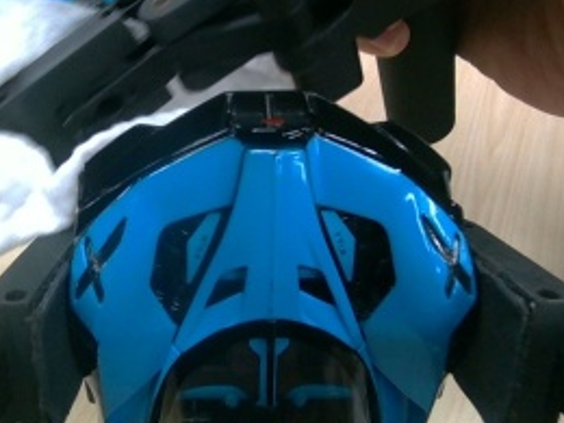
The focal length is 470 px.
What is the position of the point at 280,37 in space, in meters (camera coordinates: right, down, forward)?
(0.000, -0.031, 0.086)

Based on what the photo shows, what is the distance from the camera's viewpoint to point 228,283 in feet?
0.221

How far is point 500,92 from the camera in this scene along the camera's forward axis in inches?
14.79

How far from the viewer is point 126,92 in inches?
3.70

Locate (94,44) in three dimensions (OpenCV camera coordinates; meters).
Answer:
(-0.036, -0.032, 0.087)

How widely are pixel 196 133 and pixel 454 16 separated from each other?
112 mm

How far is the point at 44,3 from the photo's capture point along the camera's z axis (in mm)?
90

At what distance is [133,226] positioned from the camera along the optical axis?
6.5 cm

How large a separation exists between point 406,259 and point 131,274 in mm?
40

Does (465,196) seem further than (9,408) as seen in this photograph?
Yes

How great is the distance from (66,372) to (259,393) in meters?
0.031

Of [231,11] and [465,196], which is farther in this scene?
[465,196]

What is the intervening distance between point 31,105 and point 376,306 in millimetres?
73

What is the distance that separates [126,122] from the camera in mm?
99

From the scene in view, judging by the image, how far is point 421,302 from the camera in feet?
0.242

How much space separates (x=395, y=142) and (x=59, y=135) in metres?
0.066

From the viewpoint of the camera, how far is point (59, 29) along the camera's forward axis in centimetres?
9.0

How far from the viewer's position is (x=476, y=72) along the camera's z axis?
384 mm

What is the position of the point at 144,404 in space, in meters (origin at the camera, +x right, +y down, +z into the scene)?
(-0.022, 0.030, 0.072)

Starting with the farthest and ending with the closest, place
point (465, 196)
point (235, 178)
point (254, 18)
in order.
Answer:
point (465, 196) → point (254, 18) → point (235, 178)

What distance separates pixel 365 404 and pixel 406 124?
12.4cm

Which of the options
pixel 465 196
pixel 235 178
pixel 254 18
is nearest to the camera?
pixel 235 178
